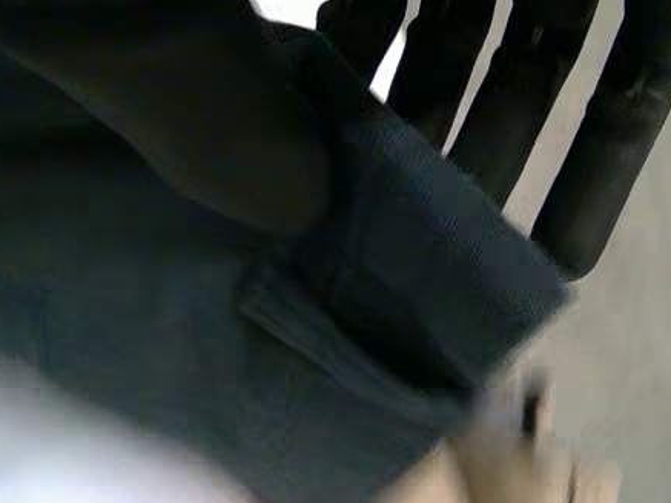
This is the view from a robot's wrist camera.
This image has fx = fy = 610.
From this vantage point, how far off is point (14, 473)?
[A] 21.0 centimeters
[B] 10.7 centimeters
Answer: [A] 21.0 centimeters
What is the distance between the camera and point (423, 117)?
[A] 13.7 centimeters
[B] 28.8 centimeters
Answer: [A] 13.7 centimeters
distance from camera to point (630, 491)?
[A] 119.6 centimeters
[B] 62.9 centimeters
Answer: [B] 62.9 centimeters
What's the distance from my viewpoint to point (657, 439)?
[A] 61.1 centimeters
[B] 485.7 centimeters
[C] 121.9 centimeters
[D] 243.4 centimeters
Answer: [A] 61.1 centimeters
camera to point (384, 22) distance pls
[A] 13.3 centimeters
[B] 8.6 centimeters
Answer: [A] 13.3 centimeters
